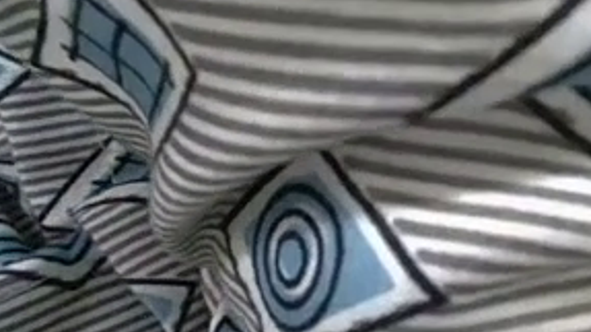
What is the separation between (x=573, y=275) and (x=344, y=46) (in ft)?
0.094

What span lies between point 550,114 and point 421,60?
1.2 cm

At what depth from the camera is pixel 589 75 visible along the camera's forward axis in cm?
5.3

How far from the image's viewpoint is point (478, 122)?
57 mm

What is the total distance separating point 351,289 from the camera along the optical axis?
0.199 feet

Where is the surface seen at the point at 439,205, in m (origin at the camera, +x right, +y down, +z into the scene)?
(0.013, 0.003, 0.057)

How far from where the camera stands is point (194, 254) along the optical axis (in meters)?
0.080

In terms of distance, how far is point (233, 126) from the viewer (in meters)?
0.064

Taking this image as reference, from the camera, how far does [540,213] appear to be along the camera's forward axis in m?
0.055

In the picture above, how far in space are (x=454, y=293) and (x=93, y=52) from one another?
45 mm

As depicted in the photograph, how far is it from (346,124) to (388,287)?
0.015 m

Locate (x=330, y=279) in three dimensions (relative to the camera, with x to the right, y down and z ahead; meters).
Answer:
(0.003, 0.011, 0.062)

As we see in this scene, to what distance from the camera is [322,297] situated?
2.47 inches

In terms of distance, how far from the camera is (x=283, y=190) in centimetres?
6.6

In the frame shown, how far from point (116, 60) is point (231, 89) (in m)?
0.016

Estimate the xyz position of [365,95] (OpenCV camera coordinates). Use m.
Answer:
(0.006, -0.006, 0.058)

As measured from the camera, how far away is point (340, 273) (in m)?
0.061
